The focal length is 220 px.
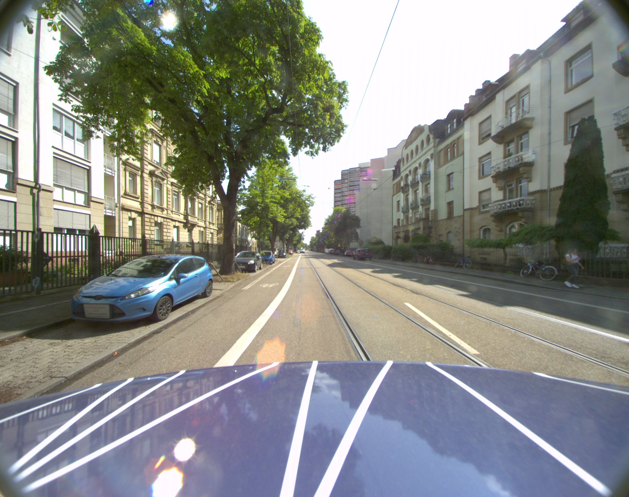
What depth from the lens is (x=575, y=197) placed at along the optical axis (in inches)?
396

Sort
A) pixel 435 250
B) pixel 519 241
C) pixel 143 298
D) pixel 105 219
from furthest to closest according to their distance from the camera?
pixel 435 250, pixel 105 219, pixel 519 241, pixel 143 298

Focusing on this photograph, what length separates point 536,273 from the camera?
11.1 metres

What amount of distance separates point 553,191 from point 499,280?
35.1 feet

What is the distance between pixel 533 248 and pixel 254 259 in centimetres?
2101

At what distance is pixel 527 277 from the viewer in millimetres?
11570

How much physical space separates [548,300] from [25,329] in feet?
45.8

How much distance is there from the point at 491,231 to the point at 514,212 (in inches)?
203

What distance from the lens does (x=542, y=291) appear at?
8975 millimetres

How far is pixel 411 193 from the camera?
35655 millimetres

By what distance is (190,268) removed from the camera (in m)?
6.75

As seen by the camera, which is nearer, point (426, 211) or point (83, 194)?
point (83, 194)

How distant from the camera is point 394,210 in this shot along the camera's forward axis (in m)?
43.7

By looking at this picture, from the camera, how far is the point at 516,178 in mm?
18347

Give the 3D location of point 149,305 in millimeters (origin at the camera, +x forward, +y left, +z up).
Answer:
(4723, 3552, -1169)

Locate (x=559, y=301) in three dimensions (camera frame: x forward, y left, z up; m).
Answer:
(7.20, -7.97, -1.64)

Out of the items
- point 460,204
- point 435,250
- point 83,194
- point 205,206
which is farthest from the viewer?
point 205,206

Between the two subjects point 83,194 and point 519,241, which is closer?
point 519,241

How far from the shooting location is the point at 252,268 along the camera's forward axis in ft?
48.8

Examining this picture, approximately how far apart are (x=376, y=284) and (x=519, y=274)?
28.1 ft

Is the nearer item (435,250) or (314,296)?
(314,296)

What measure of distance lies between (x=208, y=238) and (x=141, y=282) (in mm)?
29225

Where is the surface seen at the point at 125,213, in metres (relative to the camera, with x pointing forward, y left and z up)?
(17.40, 15.02, 2.94)
